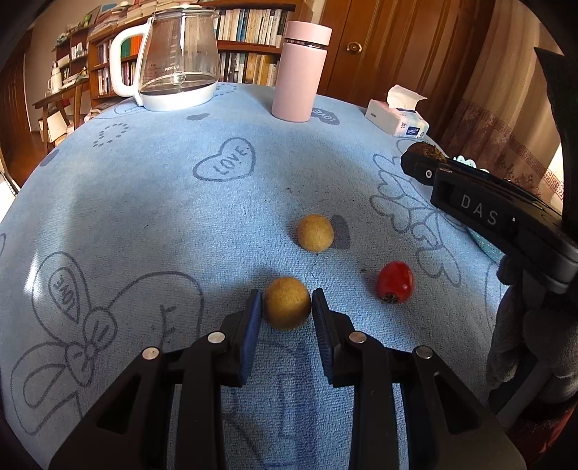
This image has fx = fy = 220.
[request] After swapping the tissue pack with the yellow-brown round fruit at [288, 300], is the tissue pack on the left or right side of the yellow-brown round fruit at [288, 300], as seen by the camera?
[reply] Left
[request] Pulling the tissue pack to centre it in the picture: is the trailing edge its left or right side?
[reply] Right
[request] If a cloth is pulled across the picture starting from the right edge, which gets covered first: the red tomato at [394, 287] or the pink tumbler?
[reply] The red tomato
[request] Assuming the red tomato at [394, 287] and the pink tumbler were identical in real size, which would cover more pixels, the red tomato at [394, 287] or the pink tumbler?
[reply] The red tomato
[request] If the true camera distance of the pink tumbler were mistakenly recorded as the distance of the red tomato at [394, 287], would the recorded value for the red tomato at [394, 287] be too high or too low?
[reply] Too high
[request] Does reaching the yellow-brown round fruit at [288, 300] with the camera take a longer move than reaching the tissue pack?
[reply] No
